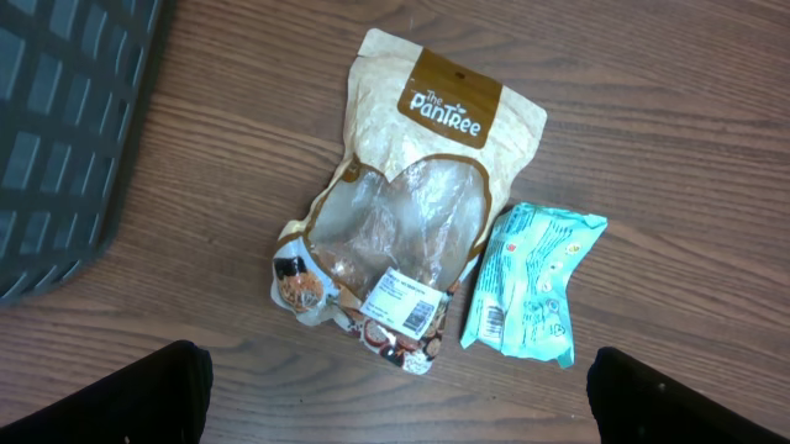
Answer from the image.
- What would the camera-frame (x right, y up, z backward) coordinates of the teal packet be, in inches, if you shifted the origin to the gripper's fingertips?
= (4.2, 0.9, -7.5)
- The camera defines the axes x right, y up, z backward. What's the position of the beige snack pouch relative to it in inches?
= (-0.5, -0.9, -10.8)
